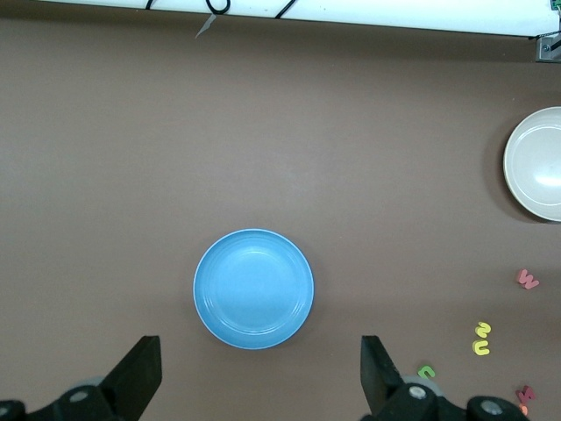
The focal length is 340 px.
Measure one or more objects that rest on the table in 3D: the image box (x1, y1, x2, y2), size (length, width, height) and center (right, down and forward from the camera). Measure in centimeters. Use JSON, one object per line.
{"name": "blue plate", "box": [194, 229, 314, 349], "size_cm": [19.4, 19.3, 1.7], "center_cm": [-4.5, 13.0, 57.1]}

